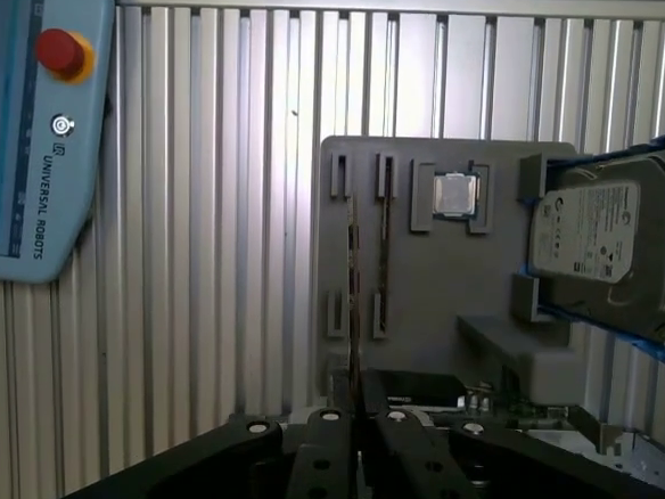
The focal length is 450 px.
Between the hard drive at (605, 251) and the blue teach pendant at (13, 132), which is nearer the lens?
the hard drive
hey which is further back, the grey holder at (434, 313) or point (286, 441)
the grey holder at (434, 313)
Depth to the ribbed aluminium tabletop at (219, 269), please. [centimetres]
around 37.2 centimetres
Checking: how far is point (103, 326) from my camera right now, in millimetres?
around 376 millimetres
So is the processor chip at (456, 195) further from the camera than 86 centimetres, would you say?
no
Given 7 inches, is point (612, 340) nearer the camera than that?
no
